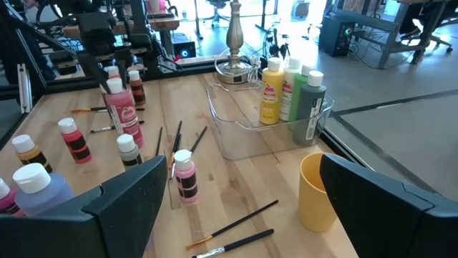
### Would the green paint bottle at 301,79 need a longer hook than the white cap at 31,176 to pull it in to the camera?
yes

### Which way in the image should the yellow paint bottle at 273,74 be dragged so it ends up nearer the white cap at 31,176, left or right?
left

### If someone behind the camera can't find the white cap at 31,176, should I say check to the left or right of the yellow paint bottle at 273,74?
left

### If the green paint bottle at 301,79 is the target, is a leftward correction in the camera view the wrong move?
yes

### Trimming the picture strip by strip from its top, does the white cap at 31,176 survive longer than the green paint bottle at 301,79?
yes

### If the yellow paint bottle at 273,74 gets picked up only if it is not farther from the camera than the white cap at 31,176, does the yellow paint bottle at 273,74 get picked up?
no

